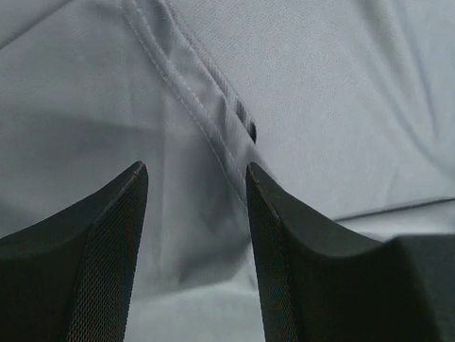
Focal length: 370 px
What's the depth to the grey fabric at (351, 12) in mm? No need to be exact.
203mm.
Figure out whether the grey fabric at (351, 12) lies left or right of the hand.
Hmm, right.
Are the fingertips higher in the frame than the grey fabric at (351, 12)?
No.
